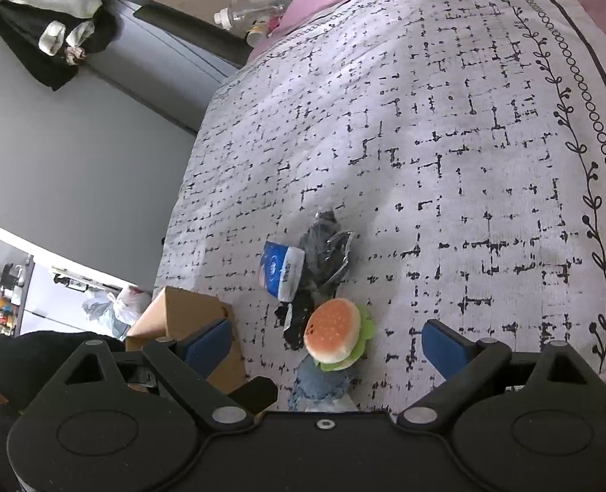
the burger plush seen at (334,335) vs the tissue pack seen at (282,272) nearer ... burger plush
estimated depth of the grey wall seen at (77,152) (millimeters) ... 1193
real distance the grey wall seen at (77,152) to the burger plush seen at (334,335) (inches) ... 60
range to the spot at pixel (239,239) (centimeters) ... 44
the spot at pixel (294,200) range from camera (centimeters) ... 37
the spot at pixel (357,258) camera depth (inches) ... 11
